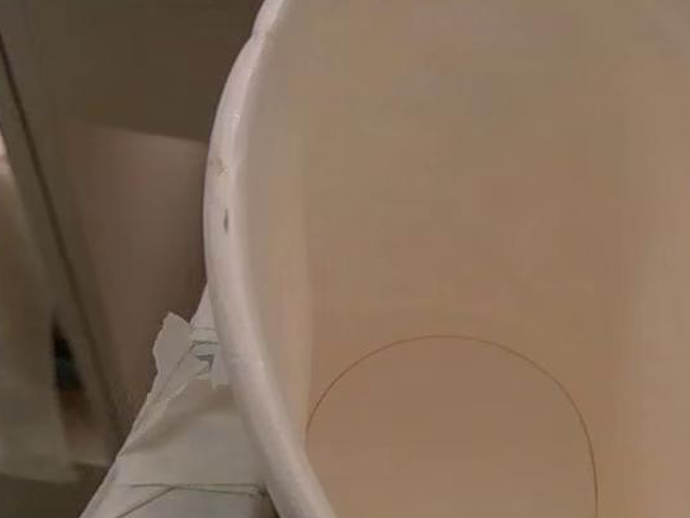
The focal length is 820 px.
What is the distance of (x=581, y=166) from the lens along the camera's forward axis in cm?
12.2

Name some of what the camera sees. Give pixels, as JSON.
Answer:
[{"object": "cup", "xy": [518, 359]}]

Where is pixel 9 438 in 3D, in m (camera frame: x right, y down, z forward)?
(-0.282, 0.152, 0.704)

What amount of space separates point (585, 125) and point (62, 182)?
38.4 centimetres

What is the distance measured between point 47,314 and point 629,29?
0.668 meters

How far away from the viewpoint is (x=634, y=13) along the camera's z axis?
0.348 ft

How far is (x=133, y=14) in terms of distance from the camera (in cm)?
35.7

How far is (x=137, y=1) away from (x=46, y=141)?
0.115 m

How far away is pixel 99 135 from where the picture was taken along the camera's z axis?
0.480m

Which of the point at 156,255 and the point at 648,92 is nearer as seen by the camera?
the point at 648,92

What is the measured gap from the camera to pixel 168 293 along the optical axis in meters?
0.663

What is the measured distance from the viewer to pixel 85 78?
0.392m

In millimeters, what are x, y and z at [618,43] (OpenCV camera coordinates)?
(36, -28, 109)

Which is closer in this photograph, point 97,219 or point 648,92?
point 648,92

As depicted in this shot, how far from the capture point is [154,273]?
0.619 meters

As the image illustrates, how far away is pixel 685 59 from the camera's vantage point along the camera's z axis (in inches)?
4.08

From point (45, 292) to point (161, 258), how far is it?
12.9cm
